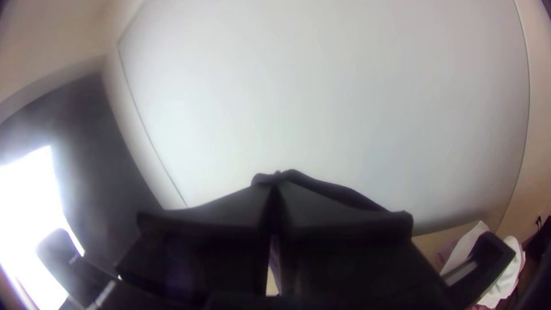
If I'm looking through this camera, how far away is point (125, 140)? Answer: 134.2 cm
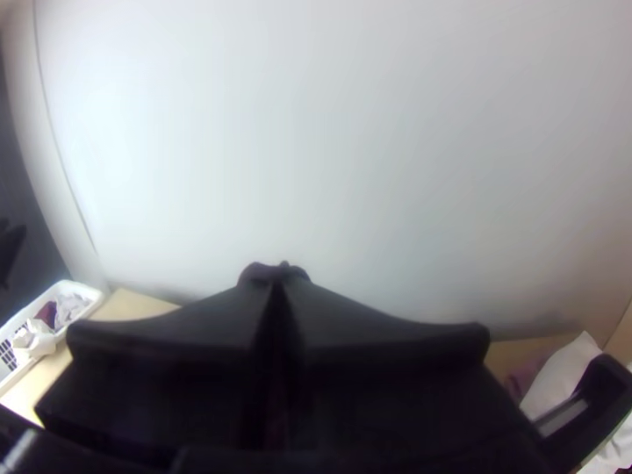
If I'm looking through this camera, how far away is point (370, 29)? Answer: 39.4 cm
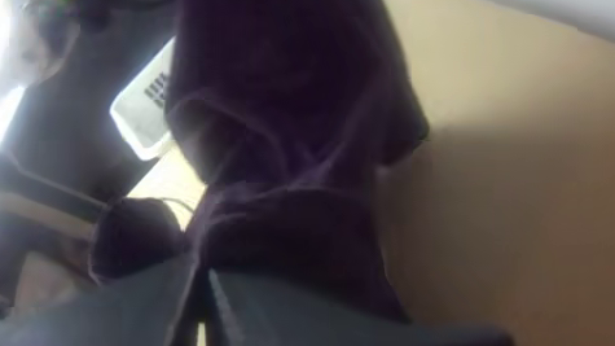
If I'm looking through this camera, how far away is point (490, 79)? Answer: 61.4 cm
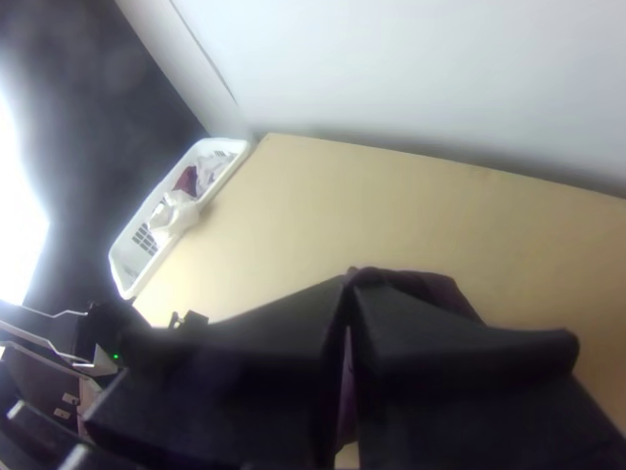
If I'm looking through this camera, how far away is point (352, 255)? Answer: 53.2 cm
